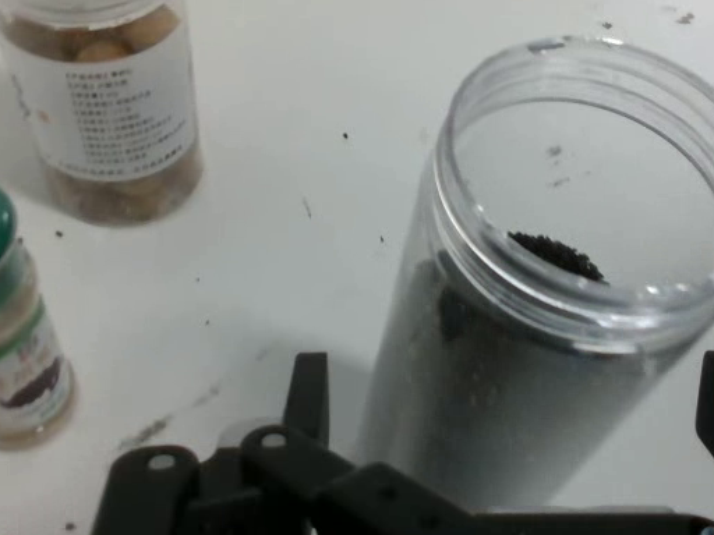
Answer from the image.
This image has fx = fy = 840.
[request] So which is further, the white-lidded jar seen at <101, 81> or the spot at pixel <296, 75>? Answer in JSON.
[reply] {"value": "spot at pixel <296, 75>"}
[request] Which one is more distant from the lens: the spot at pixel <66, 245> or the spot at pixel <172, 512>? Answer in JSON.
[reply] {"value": "spot at pixel <66, 245>"}
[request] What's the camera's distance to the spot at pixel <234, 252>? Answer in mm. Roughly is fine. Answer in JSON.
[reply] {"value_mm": 346}
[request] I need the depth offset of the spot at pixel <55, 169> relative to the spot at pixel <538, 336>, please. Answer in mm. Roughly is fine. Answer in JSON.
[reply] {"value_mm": 170}
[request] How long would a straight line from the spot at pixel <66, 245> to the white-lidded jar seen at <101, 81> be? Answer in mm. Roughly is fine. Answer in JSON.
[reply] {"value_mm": 85}
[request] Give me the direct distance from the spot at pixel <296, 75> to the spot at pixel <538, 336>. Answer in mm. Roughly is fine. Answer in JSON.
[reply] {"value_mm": 279}
